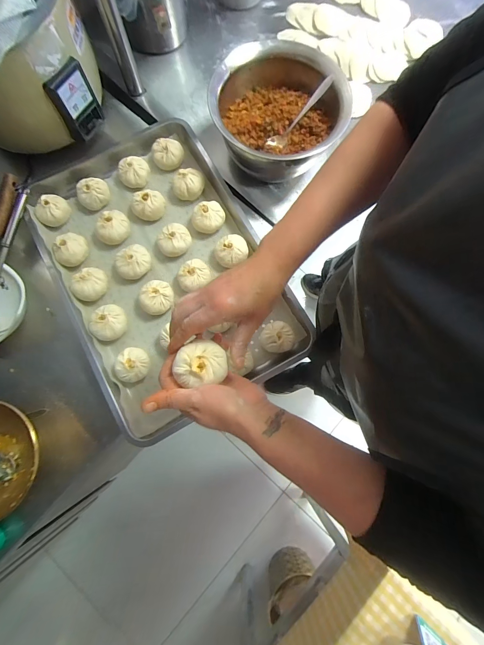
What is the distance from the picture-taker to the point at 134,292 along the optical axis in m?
0.633

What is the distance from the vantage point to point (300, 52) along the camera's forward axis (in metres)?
0.601

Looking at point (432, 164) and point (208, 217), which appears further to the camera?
point (208, 217)

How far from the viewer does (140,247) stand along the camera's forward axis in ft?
2.037

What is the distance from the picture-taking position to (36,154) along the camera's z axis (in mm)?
660

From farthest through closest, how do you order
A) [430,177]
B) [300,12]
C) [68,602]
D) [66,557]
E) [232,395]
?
[68,602], [66,557], [300,12], [232,395], [430,177]

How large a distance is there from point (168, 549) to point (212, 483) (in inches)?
11.12

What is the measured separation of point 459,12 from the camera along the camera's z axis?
0.824m

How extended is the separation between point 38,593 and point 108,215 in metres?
2.005

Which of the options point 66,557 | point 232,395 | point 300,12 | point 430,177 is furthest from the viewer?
point 66,557

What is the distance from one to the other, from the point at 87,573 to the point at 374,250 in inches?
57.20

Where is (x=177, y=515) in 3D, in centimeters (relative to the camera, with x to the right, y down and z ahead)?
(-26.3, 78.4, 126.8)

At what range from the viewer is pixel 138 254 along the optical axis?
617 millimetres

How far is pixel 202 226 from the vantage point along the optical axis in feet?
2.086

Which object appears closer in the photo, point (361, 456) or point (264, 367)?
point (361, 456)

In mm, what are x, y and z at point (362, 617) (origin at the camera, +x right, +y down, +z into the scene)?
(231, 564, 596)

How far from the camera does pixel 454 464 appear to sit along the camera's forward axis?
0.193m

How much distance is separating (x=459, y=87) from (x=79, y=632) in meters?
2.340

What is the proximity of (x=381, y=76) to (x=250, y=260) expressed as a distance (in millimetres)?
738

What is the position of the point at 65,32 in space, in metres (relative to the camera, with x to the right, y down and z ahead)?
(-0.300, -0.495, 0.531)

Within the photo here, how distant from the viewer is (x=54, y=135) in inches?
25.86

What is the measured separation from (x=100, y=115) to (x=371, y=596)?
3.687ft

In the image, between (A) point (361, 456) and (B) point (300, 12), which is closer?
(A) point (361, 456)
